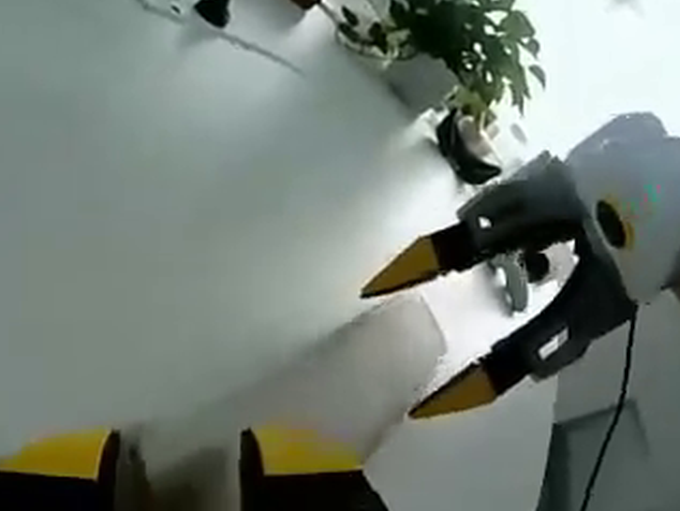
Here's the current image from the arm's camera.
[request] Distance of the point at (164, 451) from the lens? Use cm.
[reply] ~13.2 cm
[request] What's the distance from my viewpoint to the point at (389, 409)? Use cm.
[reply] ~22.3 cm
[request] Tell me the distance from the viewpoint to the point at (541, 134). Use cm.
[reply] ~233.0 cm
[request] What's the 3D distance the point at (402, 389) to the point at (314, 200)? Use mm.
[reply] ~155 mm
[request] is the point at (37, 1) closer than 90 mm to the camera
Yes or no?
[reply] no
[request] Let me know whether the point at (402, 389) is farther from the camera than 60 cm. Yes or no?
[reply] no
